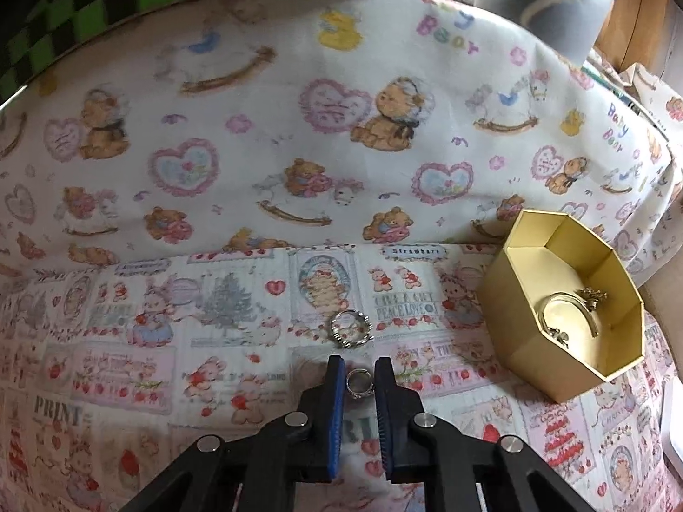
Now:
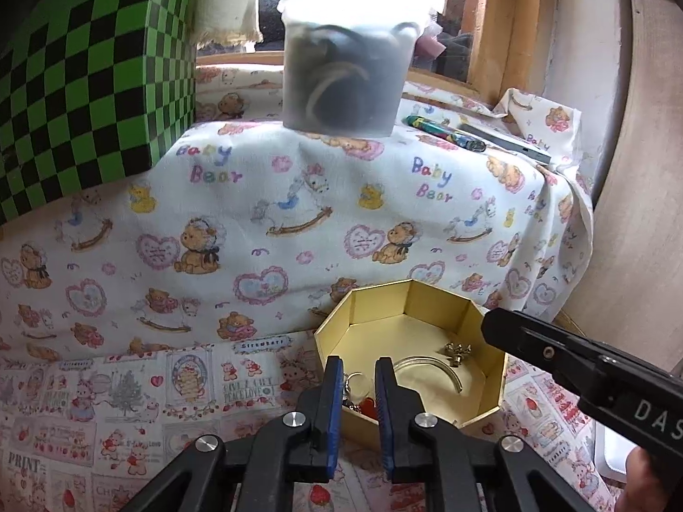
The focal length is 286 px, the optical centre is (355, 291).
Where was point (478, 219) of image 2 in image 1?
[628, 177]
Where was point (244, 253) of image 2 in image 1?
[444, 139]
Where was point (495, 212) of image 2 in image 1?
[639, 175]
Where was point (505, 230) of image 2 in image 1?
[636, 194]
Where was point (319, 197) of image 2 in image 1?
[534, 104]
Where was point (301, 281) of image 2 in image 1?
[483, 187]
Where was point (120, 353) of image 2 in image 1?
[214, 250]
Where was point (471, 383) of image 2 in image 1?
[602, 331]
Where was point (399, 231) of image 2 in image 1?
[575, 164]
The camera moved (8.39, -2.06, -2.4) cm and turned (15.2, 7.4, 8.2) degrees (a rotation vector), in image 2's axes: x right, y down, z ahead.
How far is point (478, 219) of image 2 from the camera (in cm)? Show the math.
Same point in image 1: (628, 177)
Lens distortion: too large to triangulate
Estimated depth ≈ 19.8 cm
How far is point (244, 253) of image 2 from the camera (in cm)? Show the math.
Same point in image 1: (444, 139)
Lens distortion: too large to triangulate
Estimated depth ≈ 16.1 cm
